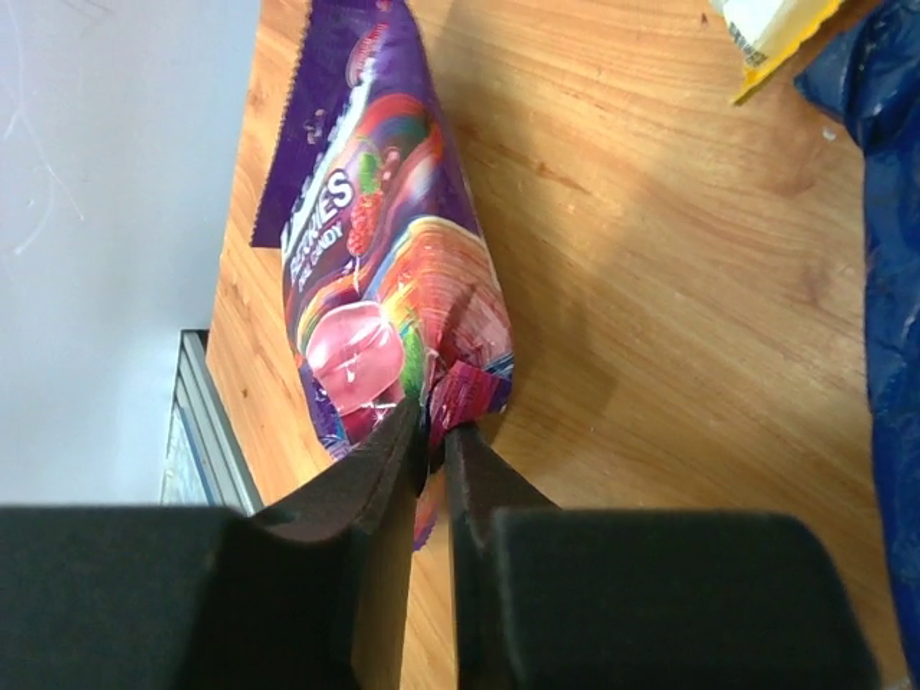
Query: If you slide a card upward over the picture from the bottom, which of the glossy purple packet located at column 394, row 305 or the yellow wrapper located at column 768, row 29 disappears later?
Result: the yellow wrapper
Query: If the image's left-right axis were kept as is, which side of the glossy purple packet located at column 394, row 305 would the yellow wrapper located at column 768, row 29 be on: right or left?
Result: right
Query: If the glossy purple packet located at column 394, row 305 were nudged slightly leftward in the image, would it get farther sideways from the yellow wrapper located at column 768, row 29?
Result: yes
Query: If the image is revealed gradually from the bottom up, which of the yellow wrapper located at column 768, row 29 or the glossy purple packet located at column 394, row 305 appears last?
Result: the yellow wrapper
